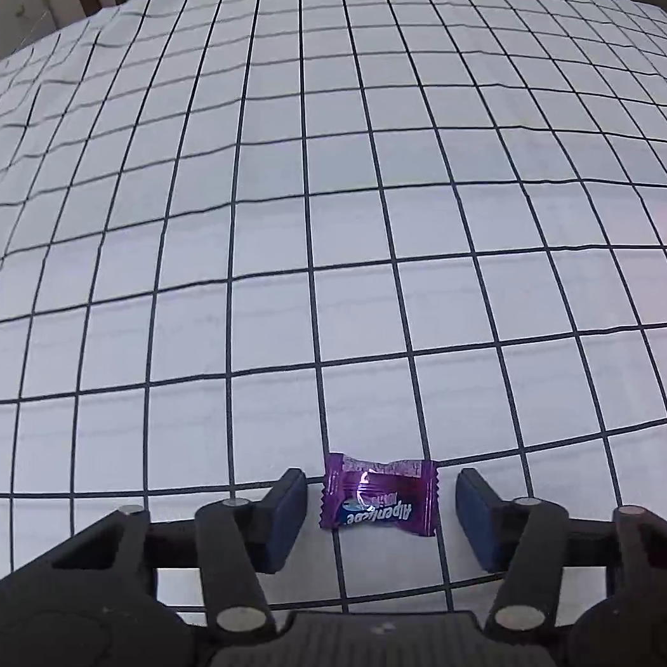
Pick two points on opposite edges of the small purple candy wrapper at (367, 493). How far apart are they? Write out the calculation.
Physical span ≈ 4.0 cm
Opposite edges: (323, 490), (437, 498)
Apparent span = √((437 − 323)² + (498 − 490)²) = 114 px
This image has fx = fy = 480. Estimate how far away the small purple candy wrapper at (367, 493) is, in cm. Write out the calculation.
Depth = focal length × physical span ÷ apparent span = 480 × 4.0 ÷ 114 = 16.8 cm
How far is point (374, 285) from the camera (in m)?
0.20
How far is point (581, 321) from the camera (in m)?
0.20
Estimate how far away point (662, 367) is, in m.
0.19
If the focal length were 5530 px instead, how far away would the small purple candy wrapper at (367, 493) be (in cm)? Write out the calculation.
Depth = focal length × physical span ÷ apparent span = 5530 × 4.0 ÷ 114 = 194.0 cm
